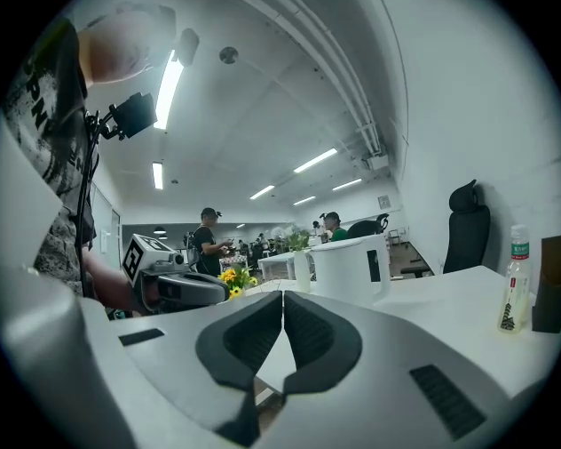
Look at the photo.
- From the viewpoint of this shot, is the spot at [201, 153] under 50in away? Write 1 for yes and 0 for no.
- 0
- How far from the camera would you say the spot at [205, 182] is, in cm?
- 456.6cm
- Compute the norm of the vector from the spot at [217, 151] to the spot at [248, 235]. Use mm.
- 3314mm
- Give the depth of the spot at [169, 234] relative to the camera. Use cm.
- 467.9cm
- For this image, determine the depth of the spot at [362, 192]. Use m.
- 4.988m
